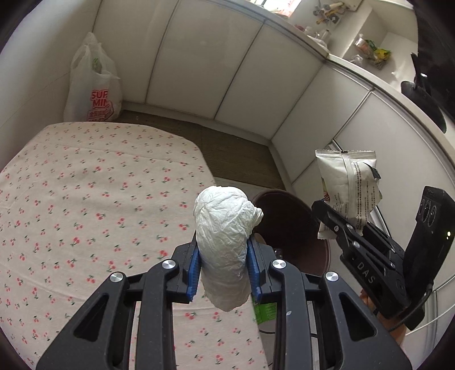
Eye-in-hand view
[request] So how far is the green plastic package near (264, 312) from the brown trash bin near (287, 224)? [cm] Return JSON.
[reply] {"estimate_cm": 31.7}
